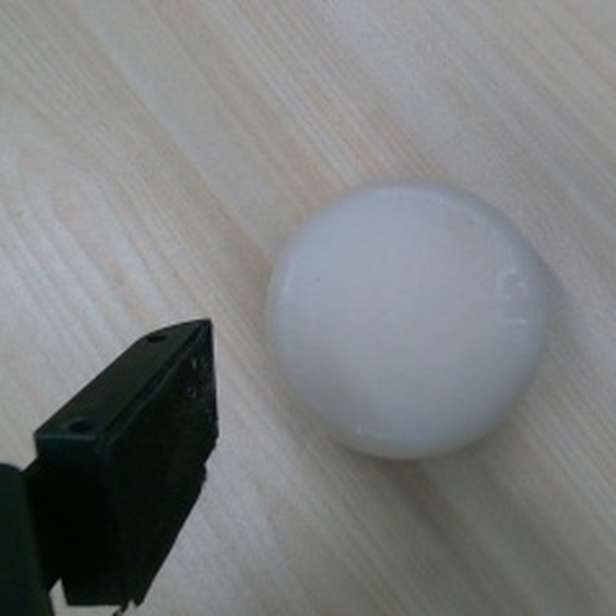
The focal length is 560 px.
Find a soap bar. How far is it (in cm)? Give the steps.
Position in the image: (411, 336)
Endpoints: (310, 217), (507, 414)
Size in the image = √((507 − 310)² + (414 − 217)²) = 279 px
Real size ≈ 6.3 cm
Depth = focal length × real size / size in the image = 560 × 6.3 / 279 = 12.6 cm
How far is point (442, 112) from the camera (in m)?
0.164
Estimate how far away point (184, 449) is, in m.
0.082
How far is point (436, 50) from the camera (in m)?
0.166
